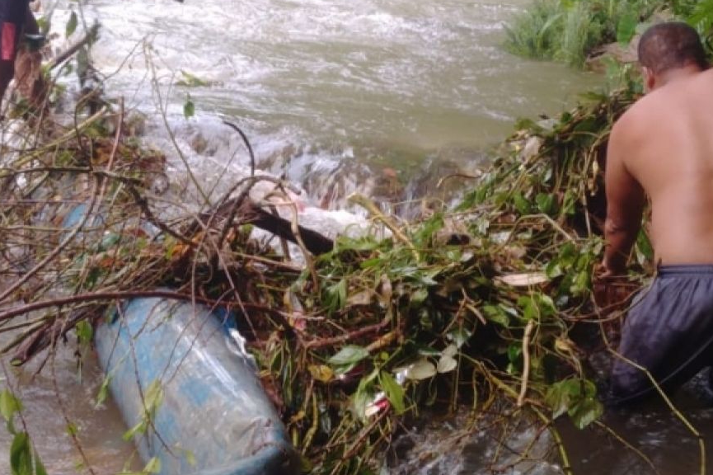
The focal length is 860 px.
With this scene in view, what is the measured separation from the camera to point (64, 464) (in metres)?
2.87

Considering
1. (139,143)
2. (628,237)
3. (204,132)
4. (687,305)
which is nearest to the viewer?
(687,305)

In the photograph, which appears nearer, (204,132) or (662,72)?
(662,72)

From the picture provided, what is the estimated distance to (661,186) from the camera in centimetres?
273

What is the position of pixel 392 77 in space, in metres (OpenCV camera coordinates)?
(0.31, -1.36, 7.44)

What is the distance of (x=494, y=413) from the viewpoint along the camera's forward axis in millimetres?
2832

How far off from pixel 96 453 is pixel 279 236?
1.04m

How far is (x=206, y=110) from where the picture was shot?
6295 mm

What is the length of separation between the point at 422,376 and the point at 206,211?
1.08m

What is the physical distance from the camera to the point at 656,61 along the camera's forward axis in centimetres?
302

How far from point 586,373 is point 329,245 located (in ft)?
3.68

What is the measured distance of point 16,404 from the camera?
193 cm

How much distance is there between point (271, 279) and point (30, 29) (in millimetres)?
2658

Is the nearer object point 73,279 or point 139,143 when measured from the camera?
point 73,279

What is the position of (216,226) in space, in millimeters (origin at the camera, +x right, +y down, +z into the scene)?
(-504, -40, 3088)

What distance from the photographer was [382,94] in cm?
692

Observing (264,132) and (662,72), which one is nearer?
(662,72)

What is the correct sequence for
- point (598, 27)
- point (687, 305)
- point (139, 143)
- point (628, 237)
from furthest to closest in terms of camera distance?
point (598, 27)
point (139, 143)
point (628, 237)
point (687, 305)

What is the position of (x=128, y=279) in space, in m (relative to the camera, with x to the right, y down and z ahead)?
(-0.80, 0.15, 3.01)

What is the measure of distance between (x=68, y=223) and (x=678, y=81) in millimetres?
2454

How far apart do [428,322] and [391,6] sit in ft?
26.5

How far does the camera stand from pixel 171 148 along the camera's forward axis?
5.55 m

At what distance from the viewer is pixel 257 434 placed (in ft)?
7.14
